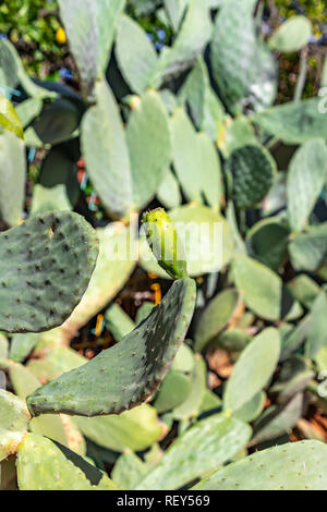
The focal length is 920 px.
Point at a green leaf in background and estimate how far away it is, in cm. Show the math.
Position in the image: (253, 369)
Edge pixels: (229, 409), (276, 329)
Apparent size = sqrt((276 - 229)**2 + (409 - 329)**2) = 93 px
Physical size ~ 18.0 cm
Distance = focal length * physical size / apparent size = 920 * 18.0 / 93 = 178.1 cm
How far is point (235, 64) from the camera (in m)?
2.042
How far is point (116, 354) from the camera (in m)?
1.110
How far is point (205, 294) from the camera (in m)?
1.966
